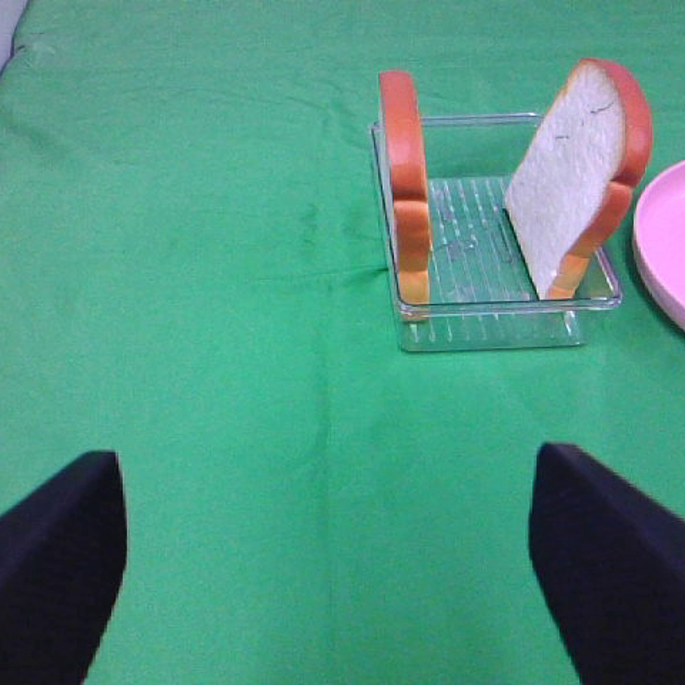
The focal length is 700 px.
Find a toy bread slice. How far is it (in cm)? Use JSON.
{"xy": [574, 181], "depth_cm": 43.0}
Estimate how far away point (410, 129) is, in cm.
38.5
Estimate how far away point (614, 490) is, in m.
0.099
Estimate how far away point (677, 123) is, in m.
0.608
